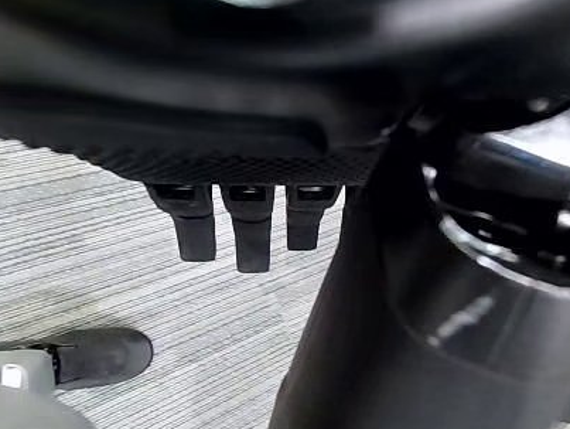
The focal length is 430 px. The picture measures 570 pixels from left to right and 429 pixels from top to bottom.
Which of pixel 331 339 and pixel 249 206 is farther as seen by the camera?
pixel 249 206

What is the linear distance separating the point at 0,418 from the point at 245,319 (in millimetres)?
401

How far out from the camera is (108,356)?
1.695 feet

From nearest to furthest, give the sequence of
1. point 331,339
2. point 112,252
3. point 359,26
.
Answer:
point 359,26 → point 331,339 → point 112,252

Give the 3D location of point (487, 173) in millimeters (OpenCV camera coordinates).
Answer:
(29, -6, 60)

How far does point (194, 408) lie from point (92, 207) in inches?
11.95

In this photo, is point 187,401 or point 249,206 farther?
point 187,401

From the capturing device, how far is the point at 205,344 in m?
0.606

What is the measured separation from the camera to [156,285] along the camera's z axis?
0.588 meters

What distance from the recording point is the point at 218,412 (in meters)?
0.603

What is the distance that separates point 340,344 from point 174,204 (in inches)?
3.09

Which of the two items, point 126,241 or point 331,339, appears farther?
point 126,241

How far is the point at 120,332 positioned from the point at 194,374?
0.119m

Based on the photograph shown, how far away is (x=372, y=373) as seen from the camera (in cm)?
6.1

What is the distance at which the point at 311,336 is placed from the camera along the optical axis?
75 mm

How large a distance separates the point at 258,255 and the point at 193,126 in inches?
4.53

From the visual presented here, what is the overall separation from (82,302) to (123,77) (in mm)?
566

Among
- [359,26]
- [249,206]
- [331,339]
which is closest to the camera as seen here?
[359,26]

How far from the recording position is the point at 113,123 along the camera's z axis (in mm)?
61

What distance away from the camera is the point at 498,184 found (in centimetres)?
6.1

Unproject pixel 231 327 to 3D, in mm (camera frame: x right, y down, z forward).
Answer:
(-77, 165, 622)

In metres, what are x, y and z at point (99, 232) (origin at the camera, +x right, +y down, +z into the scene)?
(-0.238, 0.024, 0.568)

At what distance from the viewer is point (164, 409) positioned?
1.893ft
